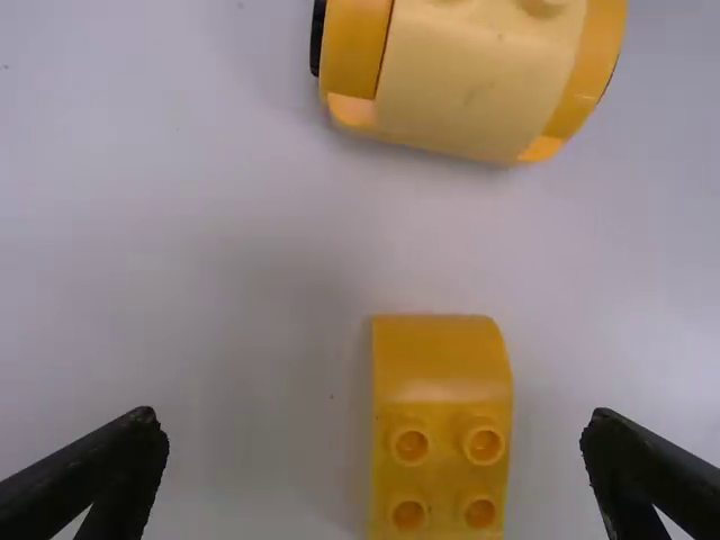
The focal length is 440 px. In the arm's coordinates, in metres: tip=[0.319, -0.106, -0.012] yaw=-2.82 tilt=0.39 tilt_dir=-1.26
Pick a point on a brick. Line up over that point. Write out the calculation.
Brick: pixel (442, 388)
Spot straight below the gripper: (371, 433)
Error right in the picture ≈ 0.015 m
Error up in the picture ≈ 0.009 m
Picture right, in the arm's axes = (cos(yaw), sin(yaw)) = (cos(-2.82), sin(-2.82)) = (-0.949, -0.316)
Picture up, in the arm's axes = (-sin(yaw), cos(yaw)) = (0.316, -0.949)
Move = error right × picture right + error up × picture up = 0.015 × (-0.949, -0.316) + 0.009 × (0.316, -0.949) = (-0.011, -0.013) m
New position = tip + move = (0.319, -0.106) + (-0.011, -0.013) = (0.308, -0.119) m
Distance to move = √((-0.011)² + (-0.013)²) = 0.017 m
Lined up already (within 0.02 m)? 0.017 < 0.02, so yes
